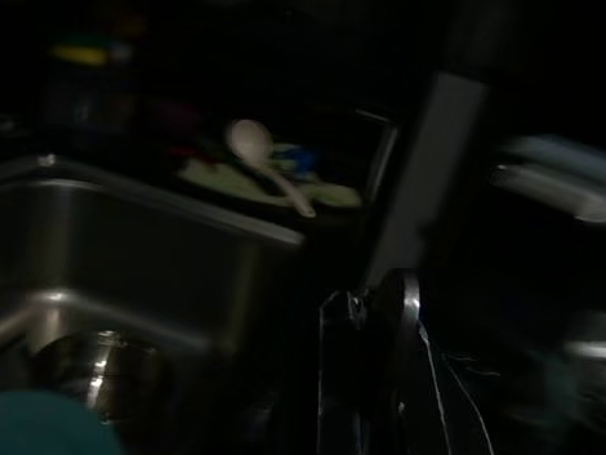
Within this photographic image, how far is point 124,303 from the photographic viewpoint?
0.72 meters

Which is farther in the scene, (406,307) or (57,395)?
(57,395)

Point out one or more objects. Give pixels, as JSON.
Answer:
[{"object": "bright strip", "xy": [428, 177]}]

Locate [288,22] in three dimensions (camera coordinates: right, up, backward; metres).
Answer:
(-0.026, 0.361, -0.922)

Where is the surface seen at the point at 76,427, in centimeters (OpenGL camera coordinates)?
(-21.5, -19.0, -48.5)

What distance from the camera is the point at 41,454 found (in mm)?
462

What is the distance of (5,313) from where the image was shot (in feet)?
2.10

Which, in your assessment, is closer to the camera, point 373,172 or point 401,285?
point 401,285

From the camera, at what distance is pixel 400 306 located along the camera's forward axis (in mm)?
78

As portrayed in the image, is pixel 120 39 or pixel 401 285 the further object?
pixel 120 39

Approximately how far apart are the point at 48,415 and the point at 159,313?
24.6 centimetres

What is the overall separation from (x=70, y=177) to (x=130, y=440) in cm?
35.1

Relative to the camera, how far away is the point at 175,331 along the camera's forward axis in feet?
2.35

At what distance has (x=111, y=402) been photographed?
1.874ft

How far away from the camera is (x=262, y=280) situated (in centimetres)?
70.0

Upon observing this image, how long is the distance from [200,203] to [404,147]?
1.197 ft

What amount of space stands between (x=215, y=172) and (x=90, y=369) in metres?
0.35

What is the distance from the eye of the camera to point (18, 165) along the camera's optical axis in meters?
0.65
